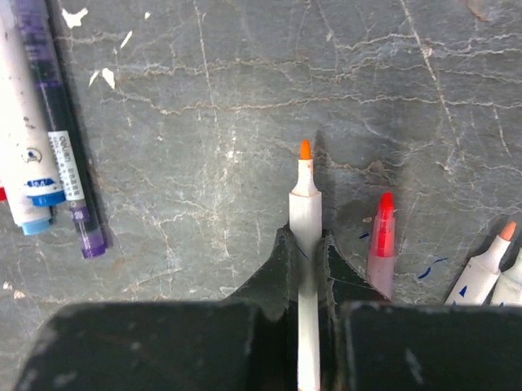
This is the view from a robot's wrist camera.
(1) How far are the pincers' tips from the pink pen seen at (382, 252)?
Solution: Roughly 3.0 centimetres.
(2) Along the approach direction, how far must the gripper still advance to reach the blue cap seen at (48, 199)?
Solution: Roughly 1.2 centimetres.
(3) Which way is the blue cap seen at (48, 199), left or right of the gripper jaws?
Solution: Left.
